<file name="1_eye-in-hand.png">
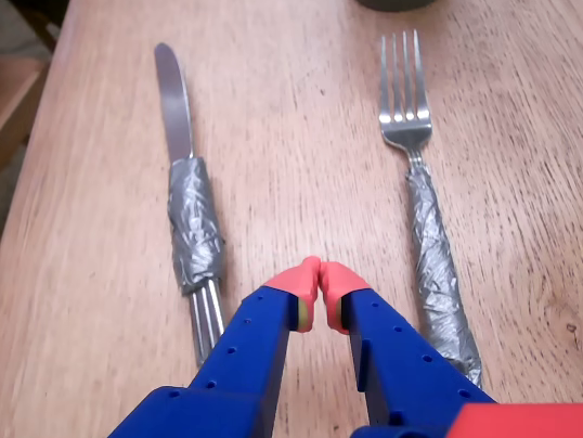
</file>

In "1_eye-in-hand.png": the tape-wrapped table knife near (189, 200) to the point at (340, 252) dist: 7 cm
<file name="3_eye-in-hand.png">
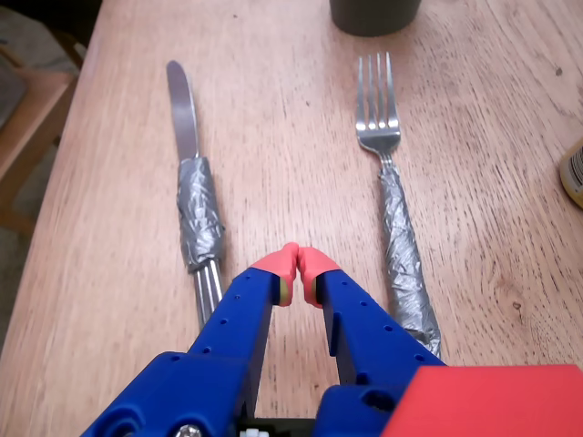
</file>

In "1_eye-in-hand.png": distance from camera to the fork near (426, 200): 30 cm
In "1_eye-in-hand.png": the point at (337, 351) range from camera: 28 cm
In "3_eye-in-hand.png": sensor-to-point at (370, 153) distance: 35 cm
